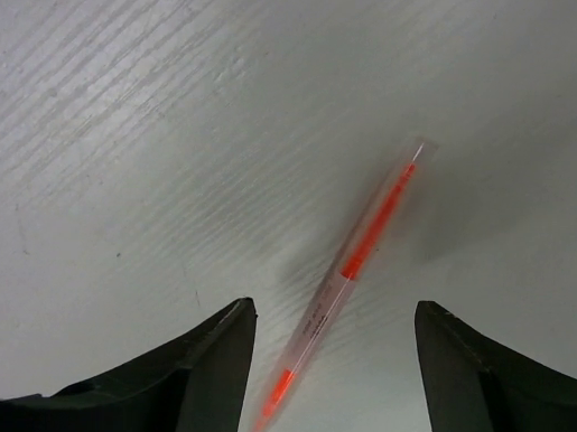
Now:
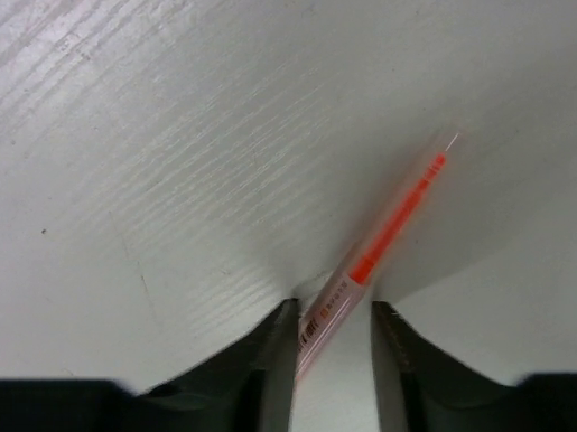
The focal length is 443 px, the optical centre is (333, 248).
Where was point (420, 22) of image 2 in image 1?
[422, 79]
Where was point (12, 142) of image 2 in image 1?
[100, 183]
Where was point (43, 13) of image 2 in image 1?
[132, 85]
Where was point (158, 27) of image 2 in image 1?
[218, 90]
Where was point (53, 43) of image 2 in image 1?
[138, 105]
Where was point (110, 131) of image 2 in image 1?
[177, 171]
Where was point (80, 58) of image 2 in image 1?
[157, 116]
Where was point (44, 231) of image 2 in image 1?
[118, 254]
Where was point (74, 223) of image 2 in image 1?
[143, 247]
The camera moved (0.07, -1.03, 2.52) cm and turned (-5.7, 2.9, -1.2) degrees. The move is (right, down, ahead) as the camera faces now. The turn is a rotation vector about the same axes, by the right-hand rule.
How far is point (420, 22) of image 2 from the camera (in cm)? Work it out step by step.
In image 1: (422, 79)
Lens distortion: small
With the camera's turn undone = (422, 79) rotated by (5.7, -2.9, 1.2) degrees = (406, 30)
Parallax in x = 406 − 420 = -14 px
Pixels from centre = 406 − 333 = 73 px
Depth = (focal length × move right − pixels from centre × move ahead) ÷ parallax = (443 × 0.07 − 73 × 2.52) ÷ (-14) = (31.01 − 183.96) ÷ (-14) = -152.95 ÷ (-14) = 10.9 cm
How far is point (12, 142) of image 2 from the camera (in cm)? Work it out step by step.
In image 1: (100, 183)
Lens distortion: small
With the camera's turn undone = (100, 183) rotated by (5.7, -2.9, 1.2) degrees = (67, 129)
Parallax in x = 67 − 12 = 55 px
Pixels from centre = 67 − 333 = -266 px
Depth = (focal length × move right − pixels from centre × move ahead) ÷ parallax = (443 × 0.07 − (-266) × 2.52) ÷ 55 = (31.01 − (-670.32)) ÷ 55 = 701.33 ÷ 55 = 12.8 cm
